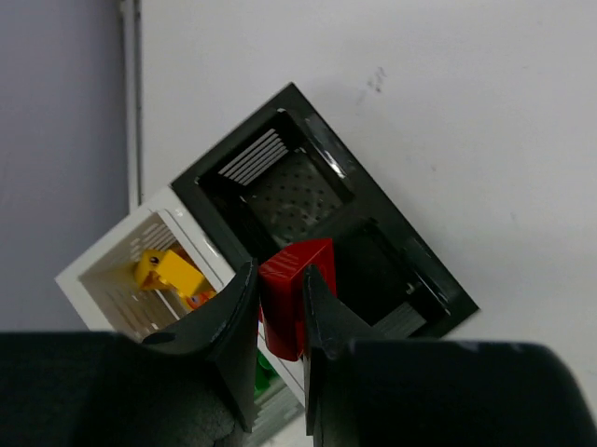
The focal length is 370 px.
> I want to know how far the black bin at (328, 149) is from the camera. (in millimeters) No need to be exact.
about 234 millimetres
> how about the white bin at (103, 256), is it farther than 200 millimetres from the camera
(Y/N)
Y
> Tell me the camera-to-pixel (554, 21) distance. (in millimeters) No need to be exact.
about 339 millimetres
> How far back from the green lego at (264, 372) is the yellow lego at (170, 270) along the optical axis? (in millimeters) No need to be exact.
about 208 millimetres
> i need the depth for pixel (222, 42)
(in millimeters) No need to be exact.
about 380 millimetres
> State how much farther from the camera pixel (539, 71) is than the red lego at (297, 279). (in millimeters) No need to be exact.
about 219 millimetres
